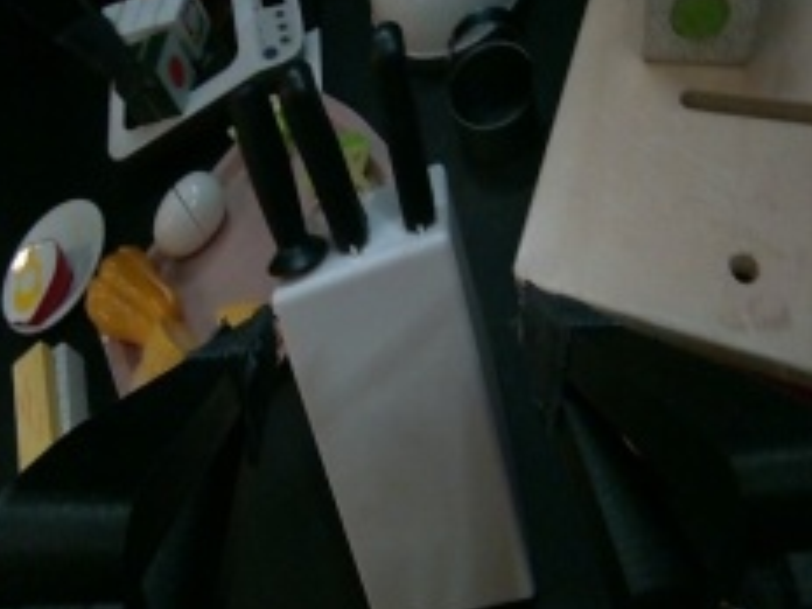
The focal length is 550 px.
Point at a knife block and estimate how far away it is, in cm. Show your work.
Location: (386, 358)
Edge pixels: (310, 423), (490, 379)
Size in the image = √((490 − 310)² + (423 − 379)²) = 185 px
True size ≈ 7.4 cm
Depth = focal length × true size ÷ size in the image = 550 × 7.4 ÷ 185 = 22.0 cm
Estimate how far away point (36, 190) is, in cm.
55.6
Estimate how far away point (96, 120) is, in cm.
57.6
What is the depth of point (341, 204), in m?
0.207
